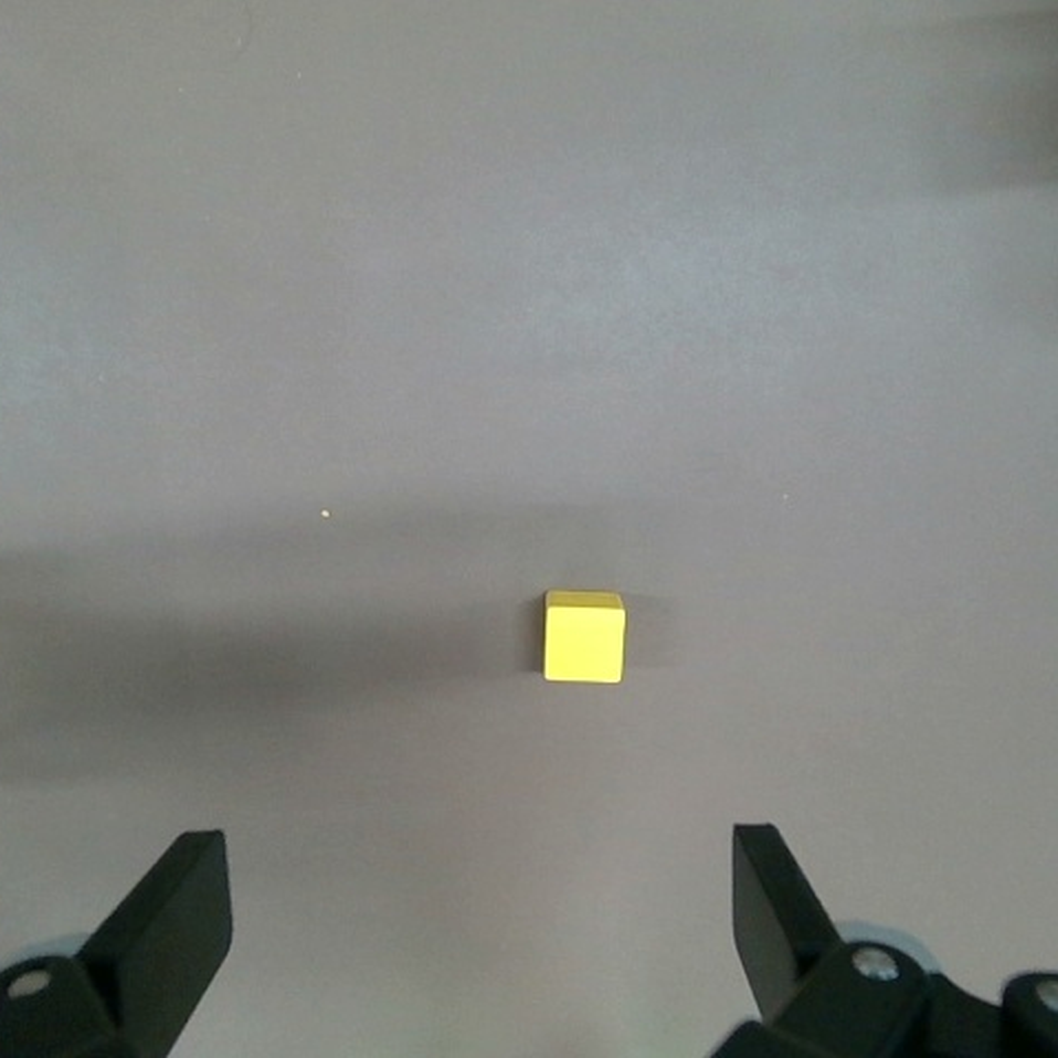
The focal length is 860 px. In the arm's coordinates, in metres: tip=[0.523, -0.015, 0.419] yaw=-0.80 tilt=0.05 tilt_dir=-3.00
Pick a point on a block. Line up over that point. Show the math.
Block: at (584, 637)
Spot straight below the gripper: (534, 522)
Error right in the image ~ 0.032 m
Error up in the image ~ -0.066 m
Image right, in the arm's axes = (cos(yaw), sin(yaw)) = (cos(-0.80), sin(-0.80)) = (0.697, -0.717)
Image up, in the arm's axes = (-sin(yaw), cos(yaw)) = (0.717, 0.697)
Move = error right * image right + error up * image up = 0.032 * (0.697, -0.717) + (-0.066) * (0.717, 0.697) = (-0.025, -0.069) m
Target = tip + move = (0.523, -0.015) + (-0.025, -0.069) = (0.498, -0.084) m
Length of the move = sqrt((-0.025)**2 + (-0.069)**2) = 0.073 m
Lined up before moving (within 0.02 m)? 0.073 >= 0.02, so no
